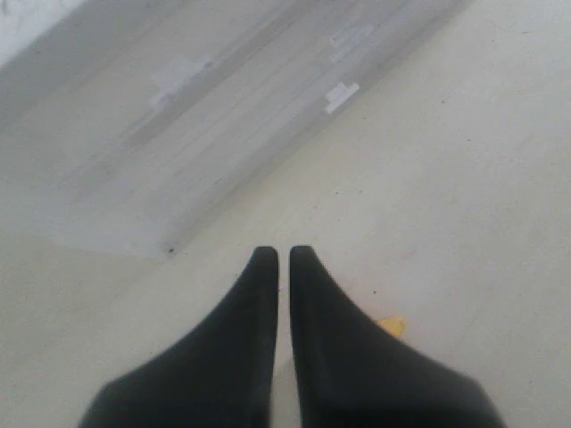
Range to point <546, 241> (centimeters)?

approximately 31.4cm

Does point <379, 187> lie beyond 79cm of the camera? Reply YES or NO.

NO

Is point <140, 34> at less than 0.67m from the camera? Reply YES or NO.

YES

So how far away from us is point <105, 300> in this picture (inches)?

approximately 13.3in

